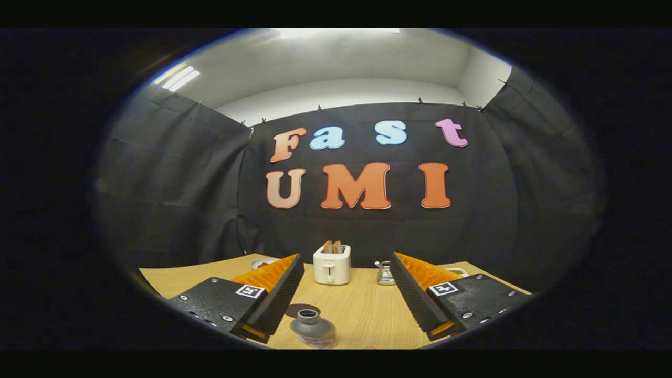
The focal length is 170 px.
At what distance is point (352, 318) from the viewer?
0.347 metres

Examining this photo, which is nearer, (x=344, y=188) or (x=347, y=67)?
(x=344, y=188)

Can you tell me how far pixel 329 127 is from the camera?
1036mm

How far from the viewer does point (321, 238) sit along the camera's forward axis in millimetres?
971

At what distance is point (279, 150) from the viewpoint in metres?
1.113

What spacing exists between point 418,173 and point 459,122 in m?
0.536

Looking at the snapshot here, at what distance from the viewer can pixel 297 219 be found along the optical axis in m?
1.020

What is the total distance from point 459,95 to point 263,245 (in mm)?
2519

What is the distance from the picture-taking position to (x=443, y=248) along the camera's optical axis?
0.793m

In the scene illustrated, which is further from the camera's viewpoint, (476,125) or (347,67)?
(347,67)

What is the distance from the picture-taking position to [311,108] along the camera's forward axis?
144.5 cm

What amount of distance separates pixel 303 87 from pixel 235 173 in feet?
4.298

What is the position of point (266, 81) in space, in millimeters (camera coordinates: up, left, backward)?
(1574, 894, -1466)

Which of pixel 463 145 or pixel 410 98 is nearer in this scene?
pixel 463 145

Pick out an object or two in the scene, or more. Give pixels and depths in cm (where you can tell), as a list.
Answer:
- small grey bottle [313,328]
- plate [258,262]: 76.9 cm
- dark round coaster [295,310]
- white toaster [332,264]: 58.3 cm
- wooden table [362,310]: 39.8 cm
- small metal holder [385,273]

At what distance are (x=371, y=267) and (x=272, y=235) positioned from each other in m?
0.676

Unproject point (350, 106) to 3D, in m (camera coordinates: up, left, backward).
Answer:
(0.697, -0.069, -1.026)

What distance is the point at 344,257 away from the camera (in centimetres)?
59.7
